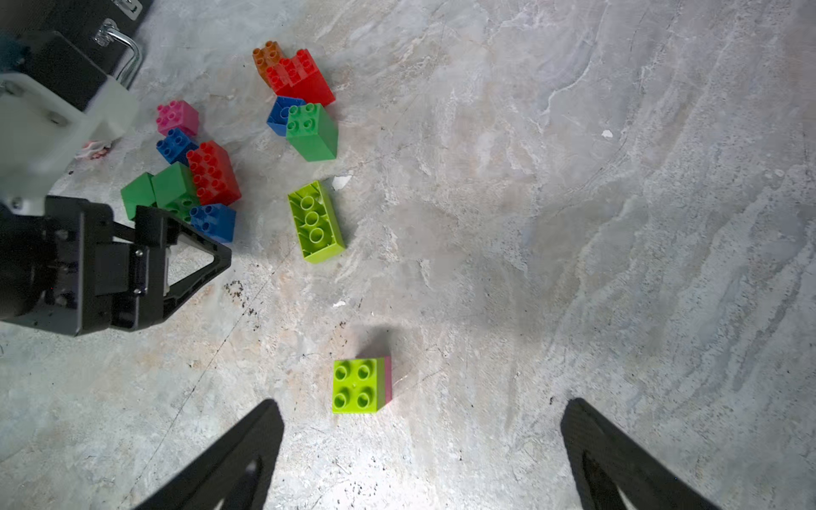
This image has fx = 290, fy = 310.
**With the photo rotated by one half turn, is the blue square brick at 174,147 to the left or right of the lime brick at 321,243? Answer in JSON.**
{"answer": "right"}

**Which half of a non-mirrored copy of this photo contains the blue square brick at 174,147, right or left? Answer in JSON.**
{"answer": "left"}

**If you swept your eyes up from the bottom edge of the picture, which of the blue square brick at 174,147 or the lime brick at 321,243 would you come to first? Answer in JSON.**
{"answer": "the lime brick"}

